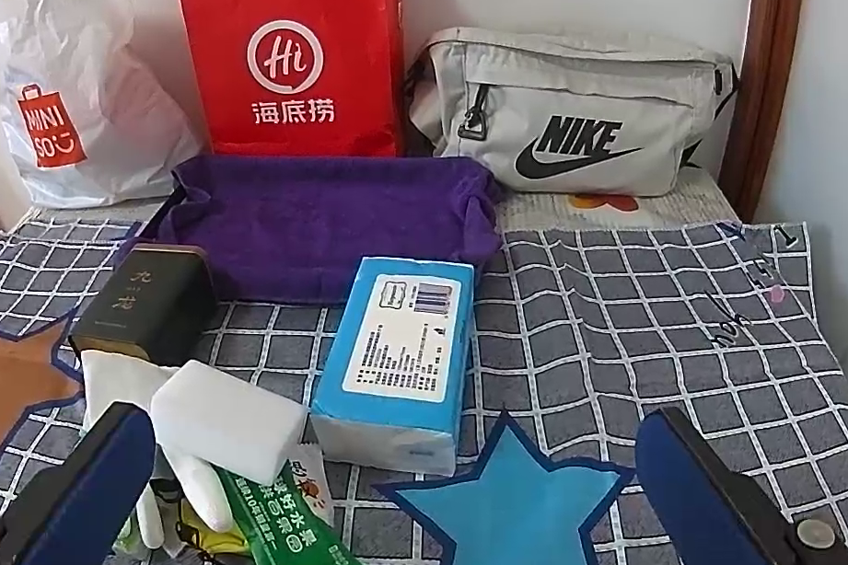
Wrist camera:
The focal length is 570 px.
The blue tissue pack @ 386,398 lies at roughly 33.9 cm from the camera.
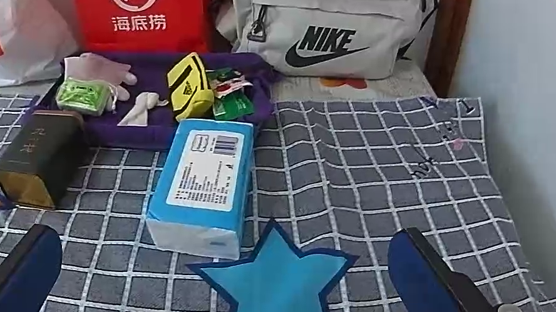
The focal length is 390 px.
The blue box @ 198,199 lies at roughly 37.0 cm from the camera.
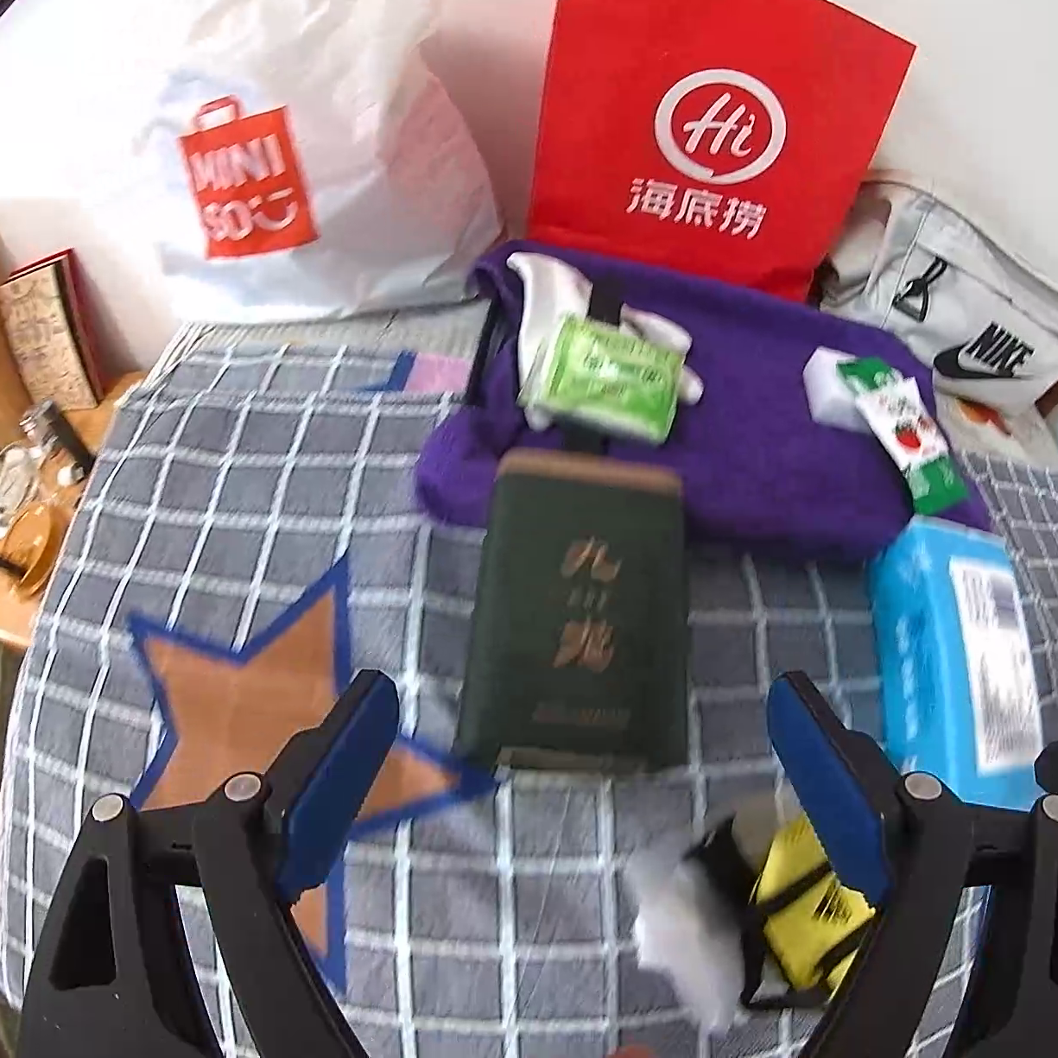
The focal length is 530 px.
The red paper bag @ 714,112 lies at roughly 24.6 cm from the camera.
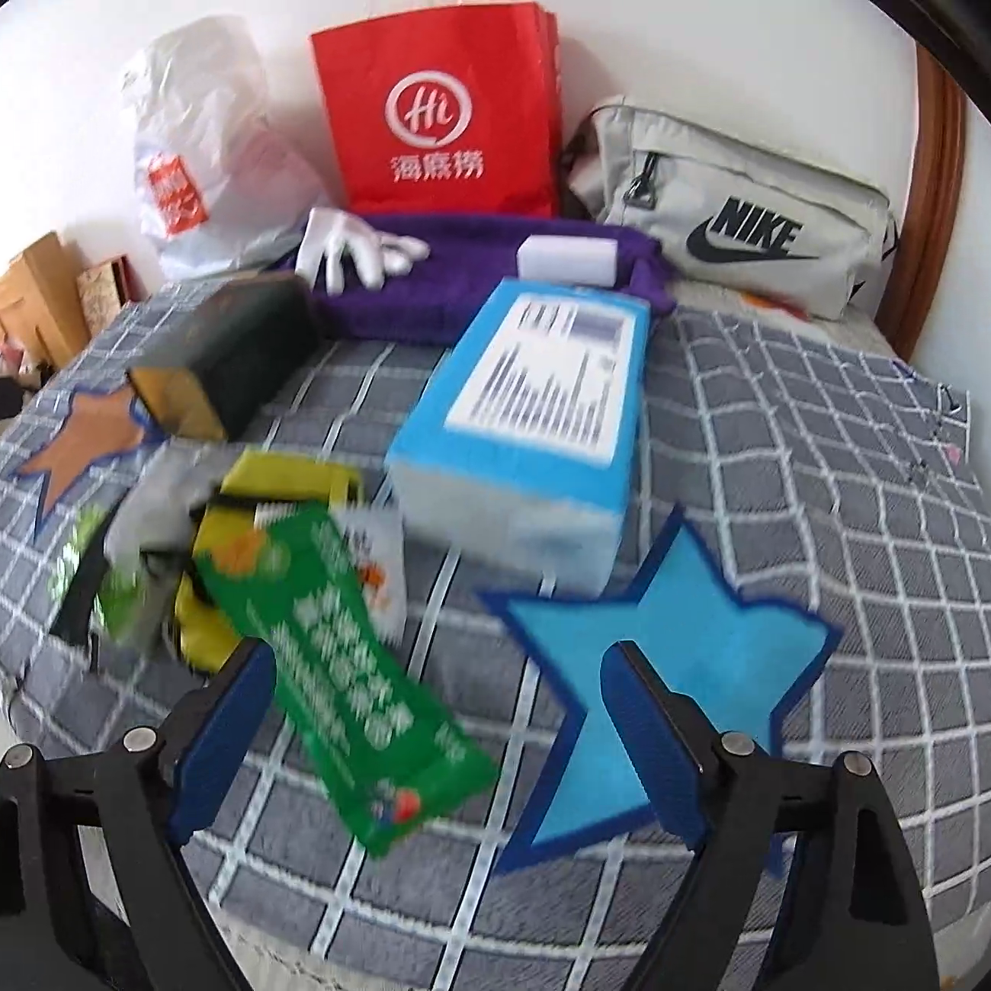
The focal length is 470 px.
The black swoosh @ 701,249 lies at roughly 33.7 cm from the camera.
